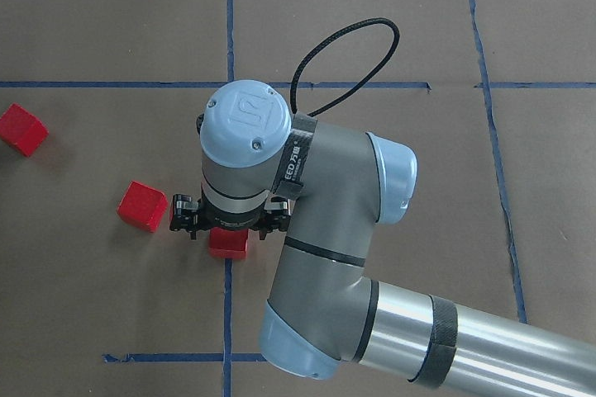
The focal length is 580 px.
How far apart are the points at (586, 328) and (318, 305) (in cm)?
49.4
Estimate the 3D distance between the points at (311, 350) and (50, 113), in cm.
57.2
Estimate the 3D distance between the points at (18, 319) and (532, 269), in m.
0.70
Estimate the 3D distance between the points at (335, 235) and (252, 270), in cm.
31.8
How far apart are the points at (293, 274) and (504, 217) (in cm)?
45.9
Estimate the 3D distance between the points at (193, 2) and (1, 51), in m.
0.32
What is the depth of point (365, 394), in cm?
74.2
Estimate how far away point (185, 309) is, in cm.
77.8
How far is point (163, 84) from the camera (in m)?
0.90
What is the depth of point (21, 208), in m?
0.83
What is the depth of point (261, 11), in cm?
94.3
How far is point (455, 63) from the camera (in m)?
0.92
